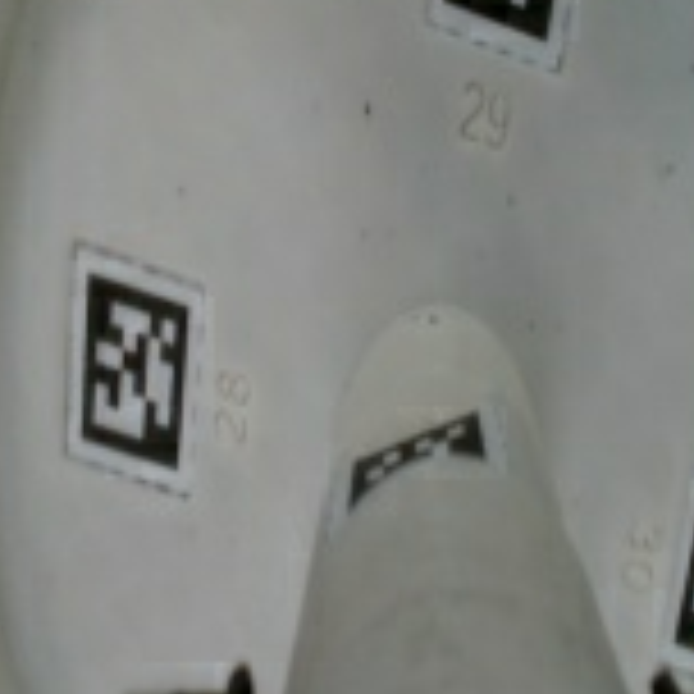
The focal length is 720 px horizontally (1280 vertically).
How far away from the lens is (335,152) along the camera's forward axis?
0.141 metres

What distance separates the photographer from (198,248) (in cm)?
14.6

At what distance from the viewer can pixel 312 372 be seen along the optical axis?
0.148 meters

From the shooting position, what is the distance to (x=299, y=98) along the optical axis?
0.140 m

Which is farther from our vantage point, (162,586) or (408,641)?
(162,586)

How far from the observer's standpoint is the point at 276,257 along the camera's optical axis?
0.476 feet

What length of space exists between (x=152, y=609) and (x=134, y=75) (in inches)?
2.47

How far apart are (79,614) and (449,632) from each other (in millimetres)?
115

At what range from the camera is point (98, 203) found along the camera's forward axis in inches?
5.79

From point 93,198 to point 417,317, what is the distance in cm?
6.5

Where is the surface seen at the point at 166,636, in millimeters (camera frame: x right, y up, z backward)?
(-39, -35, -159)

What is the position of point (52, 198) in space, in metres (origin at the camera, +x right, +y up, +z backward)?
(-0.058, 0.016, -0.148)

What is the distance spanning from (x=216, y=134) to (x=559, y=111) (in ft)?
0.217

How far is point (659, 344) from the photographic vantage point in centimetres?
14.0

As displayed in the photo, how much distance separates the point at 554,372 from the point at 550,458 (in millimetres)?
10

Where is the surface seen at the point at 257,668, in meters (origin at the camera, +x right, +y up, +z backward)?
(-0.019, -0.039, -0.158)

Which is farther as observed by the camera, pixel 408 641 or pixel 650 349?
pixel 650 349

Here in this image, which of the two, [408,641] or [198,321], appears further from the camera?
[198,321]

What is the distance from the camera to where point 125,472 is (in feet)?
0.507

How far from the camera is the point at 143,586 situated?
6.20 inches
